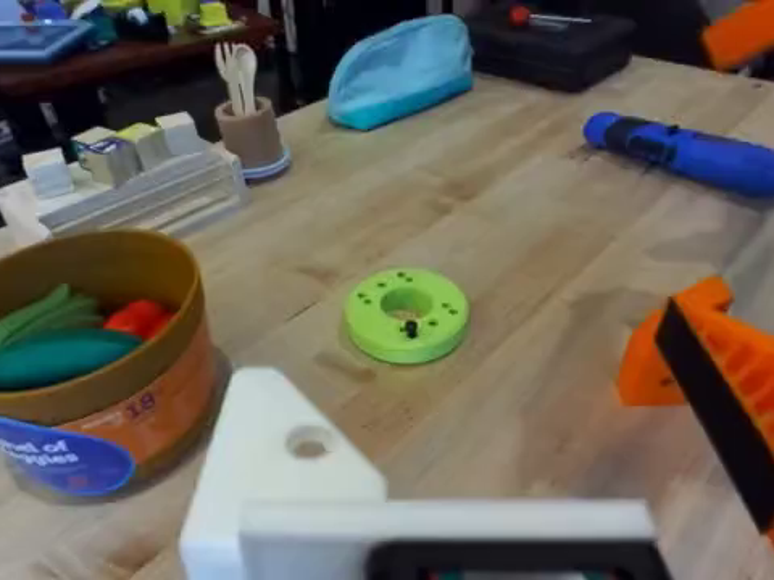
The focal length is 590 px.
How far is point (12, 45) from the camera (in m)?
1.36
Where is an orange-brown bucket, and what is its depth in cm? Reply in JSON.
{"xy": [91, 432], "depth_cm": 28.4}
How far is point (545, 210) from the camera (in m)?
0.55
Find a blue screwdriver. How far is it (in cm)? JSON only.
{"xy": [729, 163], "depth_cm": 54.0}
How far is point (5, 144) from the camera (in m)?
2.81
